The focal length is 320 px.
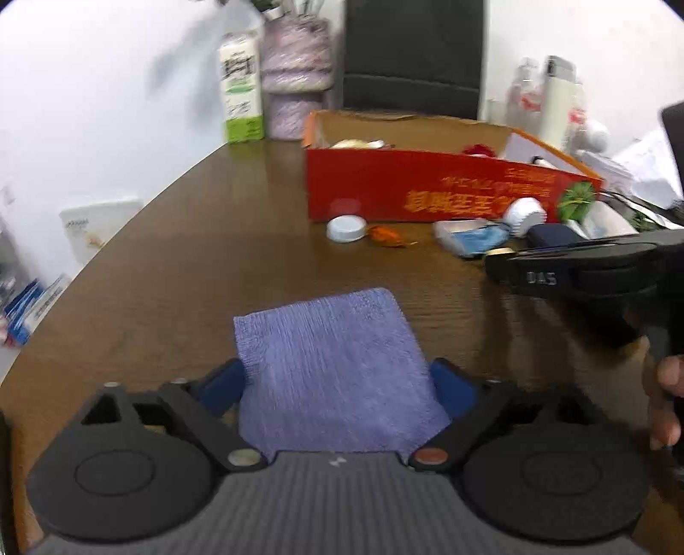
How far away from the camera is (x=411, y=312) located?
0.196 metres

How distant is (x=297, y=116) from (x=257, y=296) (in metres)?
0.443

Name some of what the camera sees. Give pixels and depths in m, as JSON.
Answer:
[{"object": "red box", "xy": [428, 188], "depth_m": 0.261}, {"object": "folded purple cloth", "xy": [334, 367], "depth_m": 0.156}, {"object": "brown counter", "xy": [180, 273], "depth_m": 0.229}]

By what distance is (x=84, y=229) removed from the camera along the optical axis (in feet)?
2.677

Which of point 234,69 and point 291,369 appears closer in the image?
point 291,369

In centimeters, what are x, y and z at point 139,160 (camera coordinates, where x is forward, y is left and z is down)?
(68.5, 53.6, -33.4)

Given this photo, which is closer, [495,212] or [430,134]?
[495,212]

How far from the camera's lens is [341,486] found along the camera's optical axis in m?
0.051

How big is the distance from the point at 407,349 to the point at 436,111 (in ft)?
1.632

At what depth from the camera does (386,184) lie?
0.258 m

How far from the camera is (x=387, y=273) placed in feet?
0.744

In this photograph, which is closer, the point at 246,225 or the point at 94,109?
the point at 246,225

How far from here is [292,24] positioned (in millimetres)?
398

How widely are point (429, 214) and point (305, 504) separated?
0.884 ft

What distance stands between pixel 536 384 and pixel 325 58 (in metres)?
0.570

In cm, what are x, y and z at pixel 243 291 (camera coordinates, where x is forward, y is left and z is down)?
(21.2, 6.6, 0.4)

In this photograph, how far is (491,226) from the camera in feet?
0.812

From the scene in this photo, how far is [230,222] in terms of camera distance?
0.291 metres
